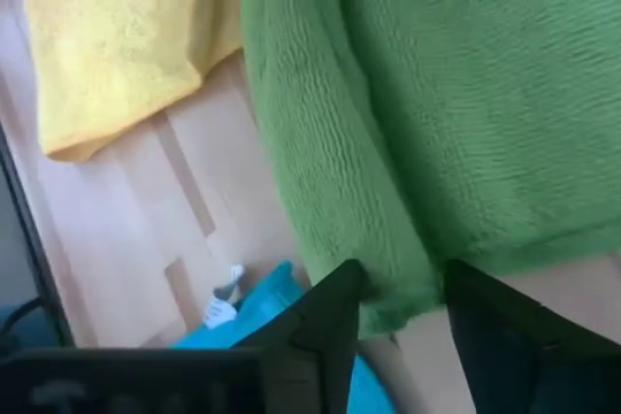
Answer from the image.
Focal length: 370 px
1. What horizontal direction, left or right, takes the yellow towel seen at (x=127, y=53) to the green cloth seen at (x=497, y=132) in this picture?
right
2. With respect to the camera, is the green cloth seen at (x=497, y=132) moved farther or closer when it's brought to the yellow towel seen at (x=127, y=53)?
farther
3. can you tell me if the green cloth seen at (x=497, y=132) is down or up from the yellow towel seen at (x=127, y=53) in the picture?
down
